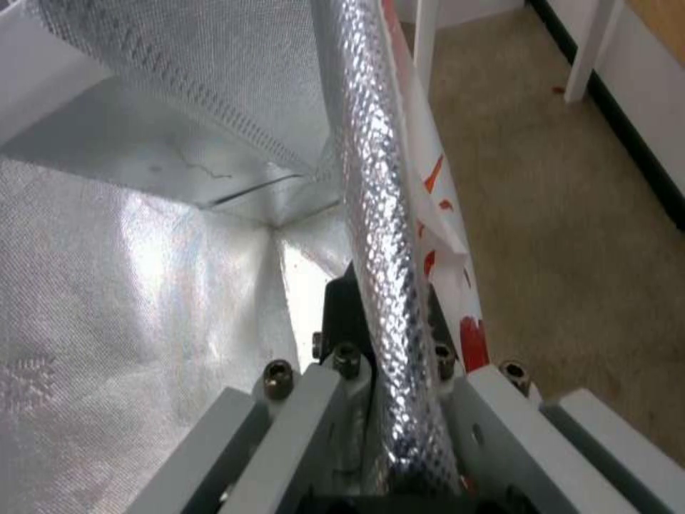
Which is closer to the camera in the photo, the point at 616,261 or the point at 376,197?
the point at 376,197

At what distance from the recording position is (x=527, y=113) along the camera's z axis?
3.588 ft

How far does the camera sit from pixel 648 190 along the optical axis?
2.991 feet

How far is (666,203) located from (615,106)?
0.869 ft

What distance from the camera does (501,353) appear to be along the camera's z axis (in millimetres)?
791

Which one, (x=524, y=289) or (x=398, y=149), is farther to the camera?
(x=524, y=289)

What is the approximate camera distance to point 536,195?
0.964 meters

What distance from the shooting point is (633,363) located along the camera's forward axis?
0.745 meters

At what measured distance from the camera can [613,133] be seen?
3.298 feet

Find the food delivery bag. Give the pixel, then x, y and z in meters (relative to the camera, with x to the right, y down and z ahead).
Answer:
[377, 213], at (0.008, -0.009, 0.088)

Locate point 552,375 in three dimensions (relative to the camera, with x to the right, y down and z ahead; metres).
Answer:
(0.459, 0.191, 0.759)

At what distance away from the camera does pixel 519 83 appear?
1.153 metres

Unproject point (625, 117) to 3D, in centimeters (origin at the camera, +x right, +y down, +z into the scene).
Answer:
(80.8, -30.8, 98.5)

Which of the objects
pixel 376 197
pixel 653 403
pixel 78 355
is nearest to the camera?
pixel 376 197

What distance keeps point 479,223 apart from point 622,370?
1.330 ft

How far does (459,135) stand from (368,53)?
3.639 feet

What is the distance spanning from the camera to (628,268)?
0.835 m

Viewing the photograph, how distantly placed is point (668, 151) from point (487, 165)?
43.3cm
